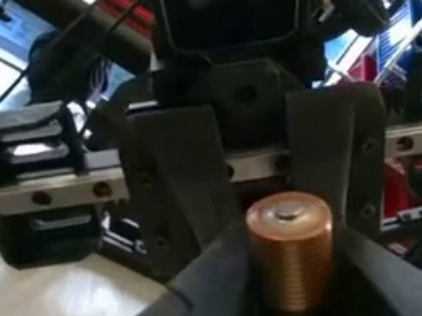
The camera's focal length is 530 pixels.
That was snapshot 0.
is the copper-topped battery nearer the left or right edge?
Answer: right
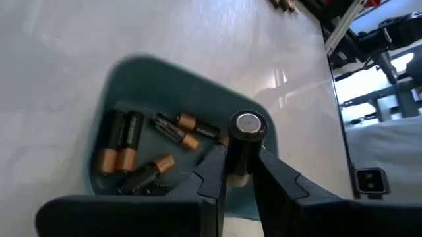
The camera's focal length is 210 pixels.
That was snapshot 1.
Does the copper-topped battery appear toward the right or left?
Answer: left
